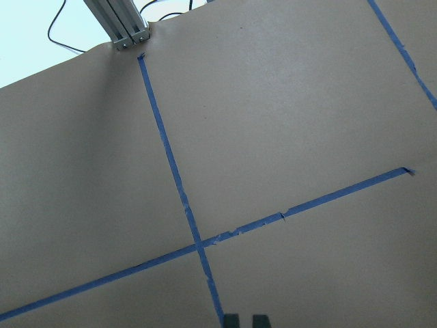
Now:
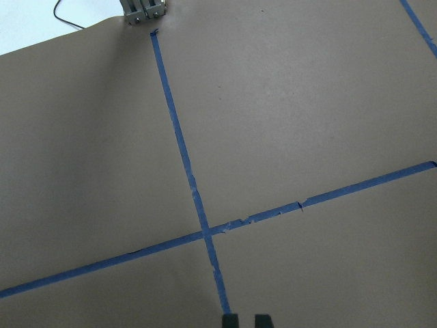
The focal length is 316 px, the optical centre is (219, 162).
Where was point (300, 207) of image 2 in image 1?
[282, 217]
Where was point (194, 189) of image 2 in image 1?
[187, 205]
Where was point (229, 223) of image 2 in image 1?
[219, 235]
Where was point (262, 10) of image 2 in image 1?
[241, 27]
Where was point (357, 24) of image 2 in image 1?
[332, 36]
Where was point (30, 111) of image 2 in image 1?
[33, 140]
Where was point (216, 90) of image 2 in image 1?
[201, 110]
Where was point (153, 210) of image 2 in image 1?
[151, 226]
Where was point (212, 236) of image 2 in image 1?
[204, 248]
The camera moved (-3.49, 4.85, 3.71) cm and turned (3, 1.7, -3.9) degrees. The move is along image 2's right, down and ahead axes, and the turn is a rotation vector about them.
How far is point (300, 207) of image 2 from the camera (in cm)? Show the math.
In image 1: (282, 217)
Lens distortion: small
With the camera's turn undone = (282, 217) rotated by (-3, -1.7, 3.9) degrees = (268, 238)
Parallax in x = 268 - 300 = -32 px
Pixels from centre = 268 - 219 = 49 px
Depth = (focal length * move right - pixels from centre * move ahead) / parallax = (316 * (-3.49) - 49 * 3.71) / (-32) = (-1102.84 - 181.79) / (-32) = -1284.63 / (-32) = 40.1 cm
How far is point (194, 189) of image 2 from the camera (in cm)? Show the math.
In image 1: (187, 205)
Lens distortion: small
With the camera's turn undone = (187, 205) rotated by (-3, -1.7, 3.9) degrees = (174, 220)
Parallax in y = 220 - 189 = 31 px
Pixels from centre = 220 - 162 = 58 px
Depth = (focal length * move down - pixels from centre * move ahead) / parallax = (316 * 4.85 - 58 * 3.71) / 31 = (1532.6 - 215.18) / 31 = 1317.42 / 31 = 42.5 cm
